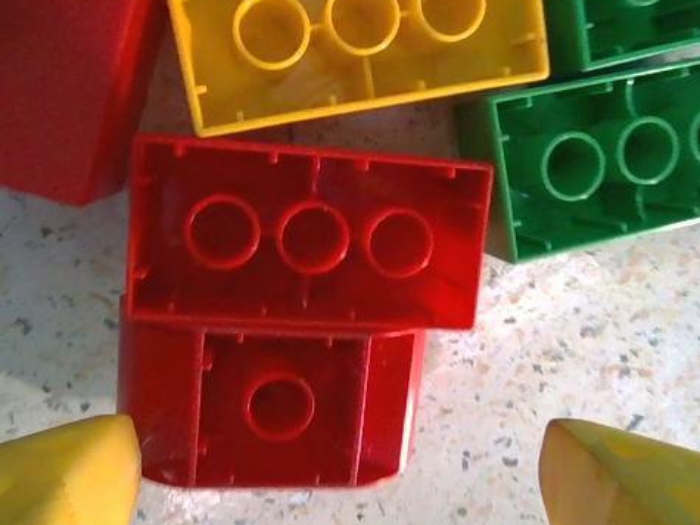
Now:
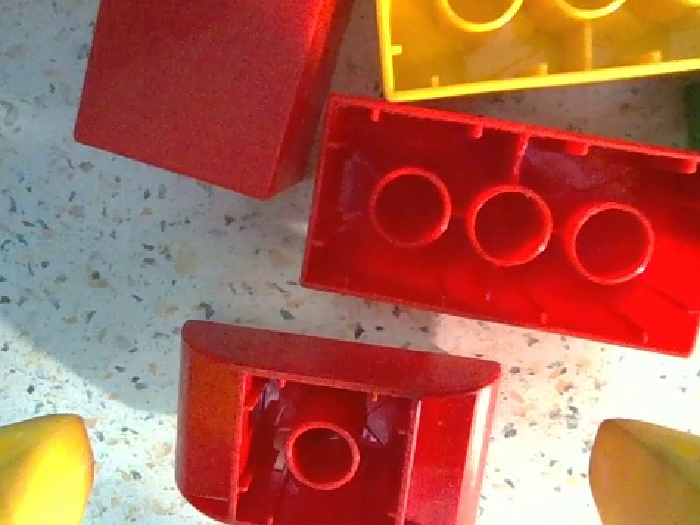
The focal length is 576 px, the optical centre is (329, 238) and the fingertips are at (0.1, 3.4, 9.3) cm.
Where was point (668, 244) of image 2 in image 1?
[444, 238]
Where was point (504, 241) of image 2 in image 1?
[310, 251]
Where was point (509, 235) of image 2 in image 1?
[314, 246]
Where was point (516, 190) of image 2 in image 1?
[315, 206]
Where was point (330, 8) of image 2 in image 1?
[140, 25]
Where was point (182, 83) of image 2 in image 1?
out of view
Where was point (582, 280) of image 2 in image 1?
[380, 277]
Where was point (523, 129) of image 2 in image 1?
[314, 152]
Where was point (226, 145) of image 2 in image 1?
[37, 154]
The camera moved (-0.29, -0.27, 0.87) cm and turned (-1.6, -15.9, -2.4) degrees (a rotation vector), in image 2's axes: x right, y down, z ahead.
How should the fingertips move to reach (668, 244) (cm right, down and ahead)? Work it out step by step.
In image 1: (444, 238)
Lens distortion: too large to triangulate
Estimated depth: about 9.3 cm
Right of the camera = (x - centre x) * depth / focal length = (668 - 329) * 9.3 / 576 = 5.5 cm
Down from the camera = (y - centre y) * depth / focal length = (244 - 238) * 9.3 / 576 = 0.1 cm
Offset = (right, down, depth) - fingertips = (5.5, 0.1, 9.3) - (0.1, 3.4, 9.3) = (5.4, -3.3, 0.0) cm
Would the fingertips close on that exact spot? no
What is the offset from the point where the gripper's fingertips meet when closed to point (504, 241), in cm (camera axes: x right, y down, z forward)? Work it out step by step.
In image 1: (310, 251)
Lens distortion: small
Corrected for the turn = (310, 251) rotated by (1.6, 15.9, 2.4) degrees = (472, 238)
Parallax in x = 472 - 504 = -32 px
Pixels from centre = 472 - 329 = 143 px
Depth = (focal length * move right - pixels from centre * move ahead) / parallax = (576 * (-0.29) - 143 * 0.87) / (-32) = (-167.04 - 124.41) / (-32) = -291.45 / (-32) = 9.1 cm
Right of the camera = (x - centre x) * depth / focal length = (504 - 329) * 9.1 / 576 = 2.8 cm
Down from the camera = (y - centre y) * depth / focal length = (241 - 238) * 9.1 / 576 = 0.0 cm
Offset = (right, down, depth) - fingertips = (2.8, 0.0, 9.1) - (0.1, 3.4, 9.3) = (2.7, -3.4, -0.2) cm
Would the fingertips close on that exact spot? no
